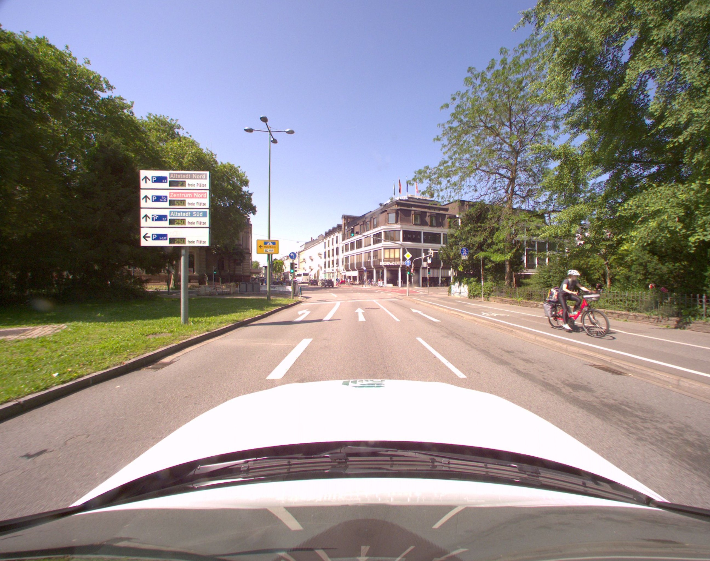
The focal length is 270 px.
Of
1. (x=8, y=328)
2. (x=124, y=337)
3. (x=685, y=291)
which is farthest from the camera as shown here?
(x=685, y=291)

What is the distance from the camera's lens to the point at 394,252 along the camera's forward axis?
49.7 m

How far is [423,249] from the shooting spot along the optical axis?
5124 cm

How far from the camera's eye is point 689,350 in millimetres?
5305

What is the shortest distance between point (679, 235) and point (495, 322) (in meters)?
5.24

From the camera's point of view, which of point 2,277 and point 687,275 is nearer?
point 687,275

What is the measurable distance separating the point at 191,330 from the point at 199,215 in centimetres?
361

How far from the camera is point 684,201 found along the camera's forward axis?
6.59 m

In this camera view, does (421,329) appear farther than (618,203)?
No

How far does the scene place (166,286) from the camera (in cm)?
3973

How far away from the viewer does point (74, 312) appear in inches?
387

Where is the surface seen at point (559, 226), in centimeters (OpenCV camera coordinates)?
(858, -224, 1142)

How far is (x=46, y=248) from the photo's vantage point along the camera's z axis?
1267 cm

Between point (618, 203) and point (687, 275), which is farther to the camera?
point (618, 203)

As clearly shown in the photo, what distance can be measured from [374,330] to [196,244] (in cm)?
622

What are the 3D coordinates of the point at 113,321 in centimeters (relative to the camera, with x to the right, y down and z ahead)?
(-766, 131, 827)

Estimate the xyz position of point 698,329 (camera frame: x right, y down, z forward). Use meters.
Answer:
(9.23, 1.37, 7.25)

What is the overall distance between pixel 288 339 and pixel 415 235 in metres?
46.4

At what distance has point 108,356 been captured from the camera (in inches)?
195

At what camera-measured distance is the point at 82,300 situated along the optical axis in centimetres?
1319

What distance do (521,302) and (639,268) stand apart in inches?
244

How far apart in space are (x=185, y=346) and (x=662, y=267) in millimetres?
14019

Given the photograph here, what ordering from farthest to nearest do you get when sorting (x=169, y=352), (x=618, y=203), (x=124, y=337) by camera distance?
(x=618, y=203) → (x=124, y=337) → (x=169, y=352)
